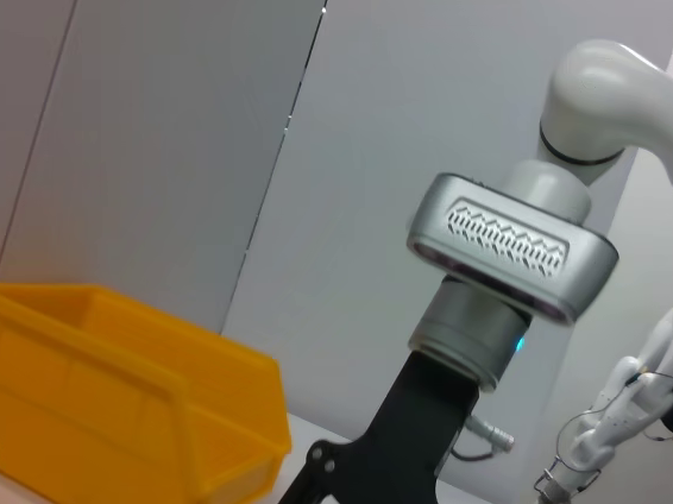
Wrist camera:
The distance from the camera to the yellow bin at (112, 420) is 0.465 m.
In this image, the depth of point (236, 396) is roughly 0.571 m.
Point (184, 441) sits 0.444 m from the camera.
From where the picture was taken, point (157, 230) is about 0.706 m away.
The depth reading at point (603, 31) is 0.808 m.
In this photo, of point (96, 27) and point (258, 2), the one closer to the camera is point (96, 27).
